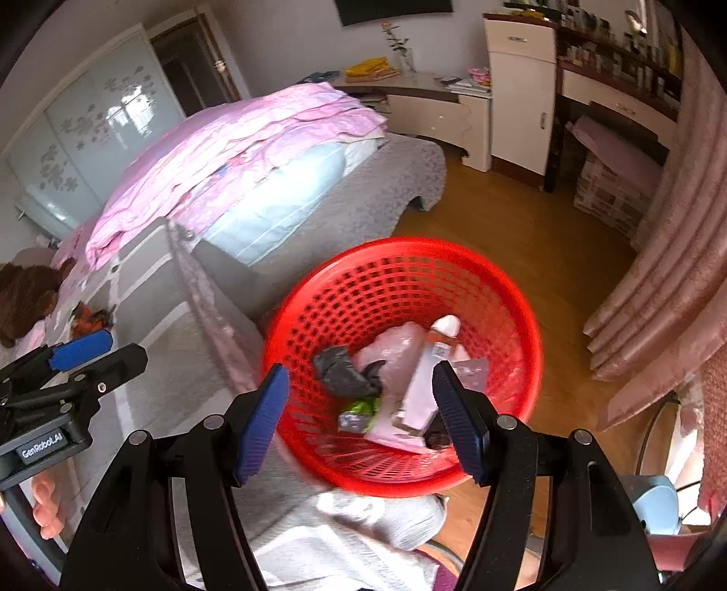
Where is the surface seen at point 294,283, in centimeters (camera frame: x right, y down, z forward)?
(-18.4, -4.5, 76.2)

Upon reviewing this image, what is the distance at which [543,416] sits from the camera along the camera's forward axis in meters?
0.553

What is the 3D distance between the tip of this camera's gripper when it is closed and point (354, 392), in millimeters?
128

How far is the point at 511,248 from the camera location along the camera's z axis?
0.881m

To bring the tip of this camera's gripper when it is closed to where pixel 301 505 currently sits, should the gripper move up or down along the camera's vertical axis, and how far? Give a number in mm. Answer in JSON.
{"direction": "down", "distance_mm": 65}

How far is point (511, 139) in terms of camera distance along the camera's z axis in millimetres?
947

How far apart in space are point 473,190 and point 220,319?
1.173 meters

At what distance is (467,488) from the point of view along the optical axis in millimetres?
521

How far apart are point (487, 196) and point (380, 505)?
120.6cm

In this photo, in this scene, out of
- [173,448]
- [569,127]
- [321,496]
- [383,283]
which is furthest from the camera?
[569,127]

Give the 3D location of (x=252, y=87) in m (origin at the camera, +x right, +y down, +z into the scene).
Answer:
(-1.530, -3.008, 2.892)

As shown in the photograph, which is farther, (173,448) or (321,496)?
(321,496)

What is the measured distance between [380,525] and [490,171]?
4.668 feet

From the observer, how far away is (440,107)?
1065 mm

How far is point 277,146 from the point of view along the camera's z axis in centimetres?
67.4

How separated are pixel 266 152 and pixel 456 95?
0.908 meters

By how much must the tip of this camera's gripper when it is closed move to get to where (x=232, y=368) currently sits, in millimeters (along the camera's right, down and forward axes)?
(-91, 12, 49)

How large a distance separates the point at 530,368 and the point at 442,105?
134.4cm

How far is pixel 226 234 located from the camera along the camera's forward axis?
64.6 cm

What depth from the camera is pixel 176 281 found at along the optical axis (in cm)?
22.2

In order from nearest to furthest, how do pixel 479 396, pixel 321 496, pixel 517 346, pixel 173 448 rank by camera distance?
1. pixel 173 448
2. pixel 479 396
3. pixel 321 496
4. pixel 517 346

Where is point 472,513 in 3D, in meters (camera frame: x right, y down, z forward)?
(0.265, 0.507, 0.481)

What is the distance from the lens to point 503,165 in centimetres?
109.7

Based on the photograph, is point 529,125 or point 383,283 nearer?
point 383,283

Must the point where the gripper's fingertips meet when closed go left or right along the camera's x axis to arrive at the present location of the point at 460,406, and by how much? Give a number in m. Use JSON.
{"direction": "right", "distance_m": 0.032}

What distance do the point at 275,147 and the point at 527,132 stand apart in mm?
991

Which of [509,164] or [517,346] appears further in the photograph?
[509,164]
